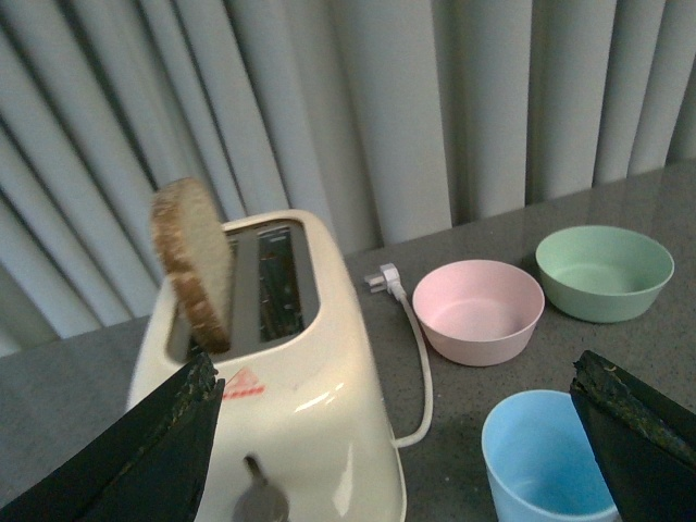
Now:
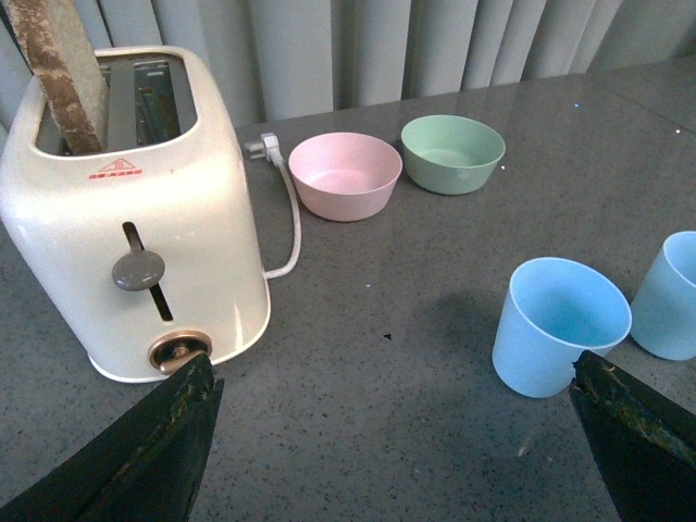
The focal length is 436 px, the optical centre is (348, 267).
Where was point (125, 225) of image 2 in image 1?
[246, 460]
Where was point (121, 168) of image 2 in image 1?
[243, 383]
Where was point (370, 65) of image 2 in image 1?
[488, 177]
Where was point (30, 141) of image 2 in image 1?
[163, 348]
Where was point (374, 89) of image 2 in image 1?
[494, 199]
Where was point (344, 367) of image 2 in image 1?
out of view
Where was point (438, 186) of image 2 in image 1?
[591, 315]
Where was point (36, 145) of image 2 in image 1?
[167, 350]
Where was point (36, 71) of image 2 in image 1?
[169, 277]
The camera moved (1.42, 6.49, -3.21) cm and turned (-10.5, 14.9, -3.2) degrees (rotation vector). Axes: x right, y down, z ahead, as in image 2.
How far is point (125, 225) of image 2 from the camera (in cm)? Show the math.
Same point in image 1: (246, 460)
Lens distortion: small
With the camera's turn undone = (246, 460) rotated by (10.5, -14.9, 3.2) degrees = (117, 375)
Shift in y = 375 − 225 = 150 px
Pixels from centre = 375 − 267 = 108 px
Depth = (focal length × move down − pixels from centre × move ahead) / shift = (436 × 6.49 − 108 × (-3.21)) / 150 = (2829.64 − (-346.68)) / 150 = 3176.32 / 150 = 21.2 cm
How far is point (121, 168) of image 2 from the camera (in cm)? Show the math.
Same point in image 1: (243, 383)
Lens distortion: small
With the camera's turn undone = (243, 383) rotated by (10.5, -14.9, 3.2) degrees = (113, 298)
Shift in y = 298 − 168 = 130 px
Pixels from centre = 298 − 267 = 31 px
Depth = (focal length × move down − pixels from centre × move ahead) / shift = (436 × 6.49 − 31 × (-3.21)) / 130 = (2829.64 − (-99.51)) / 130 = 2929.15 / 130 = 22.5 cm
